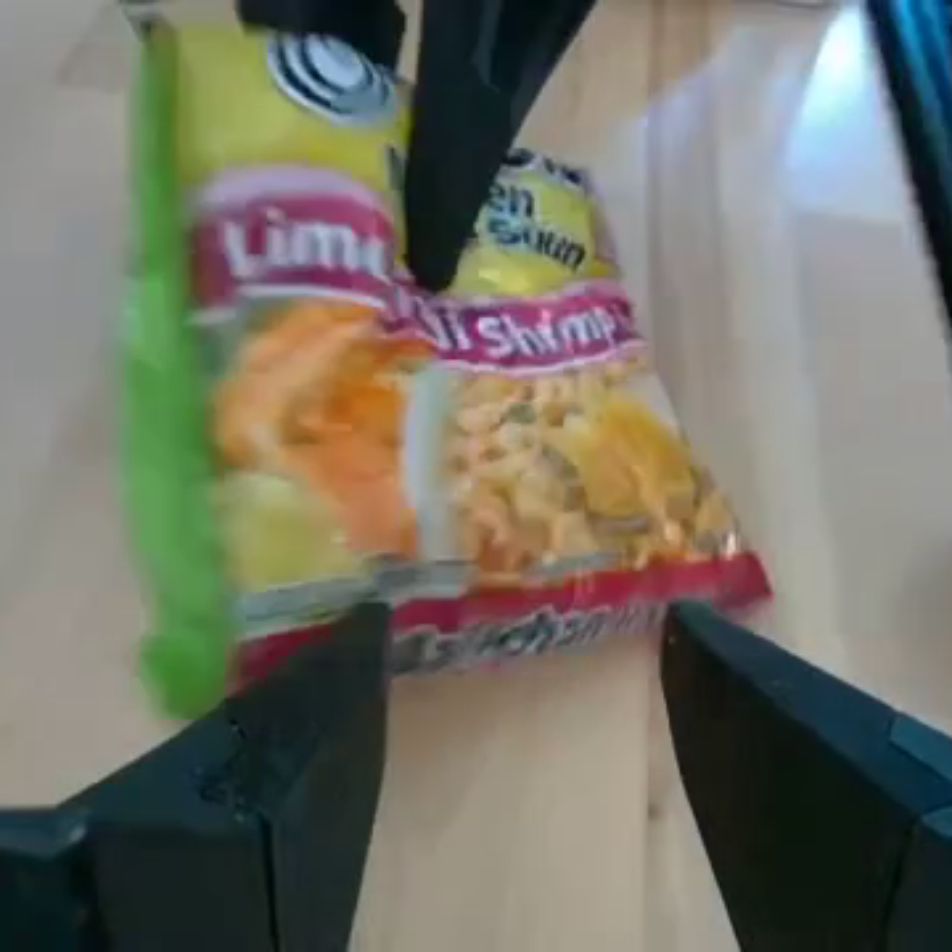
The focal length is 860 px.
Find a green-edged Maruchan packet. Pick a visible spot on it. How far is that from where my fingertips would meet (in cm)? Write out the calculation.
Where the fingertips would meet: pixel (523, 635), depth: about 11.0 cm
Green-edged Maruchan packet: pixel (403, 445), depth: about 13.7 cm
Ahead = object depth - fingertip depth = 13.7 - 11.0 = 2.7 cm
Right of the fingertips: about -1.7 cm
Down from the fingertips: about -2.5 cm
Total distance = sqrt(ahead^2 + right^2 + down^2) = sqrt(2.7^2 + (-1.7)^2 + (-2.5)^2) = 4.1 cm
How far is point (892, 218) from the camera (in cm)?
28.1
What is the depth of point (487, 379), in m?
0.163
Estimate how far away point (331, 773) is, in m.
0.074
